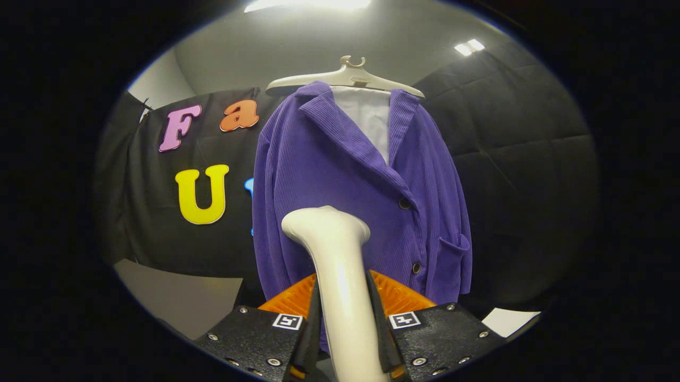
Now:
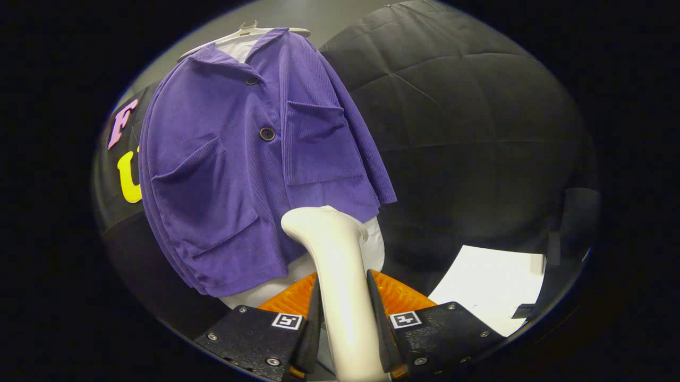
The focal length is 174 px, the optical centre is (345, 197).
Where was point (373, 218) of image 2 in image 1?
hidden
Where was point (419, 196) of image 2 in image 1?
[477, 271]
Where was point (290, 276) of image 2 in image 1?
hidden
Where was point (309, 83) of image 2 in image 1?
[451, 209]
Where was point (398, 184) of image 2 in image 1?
hidden
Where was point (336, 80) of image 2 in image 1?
[463, 198]
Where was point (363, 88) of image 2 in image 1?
hidden
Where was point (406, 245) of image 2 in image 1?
hidden
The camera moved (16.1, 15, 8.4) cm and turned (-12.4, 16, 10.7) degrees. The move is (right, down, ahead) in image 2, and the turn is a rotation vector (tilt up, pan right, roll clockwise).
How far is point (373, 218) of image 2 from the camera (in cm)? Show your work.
Same point in image 1: hidden, so can't triangulate
Estimated depth ≈ 28.9 cm
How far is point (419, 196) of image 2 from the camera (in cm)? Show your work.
Same point in image 1: (477, 271)
Lens distortion: too large to triangulate
Estimated depth ≈ 68.8 cm
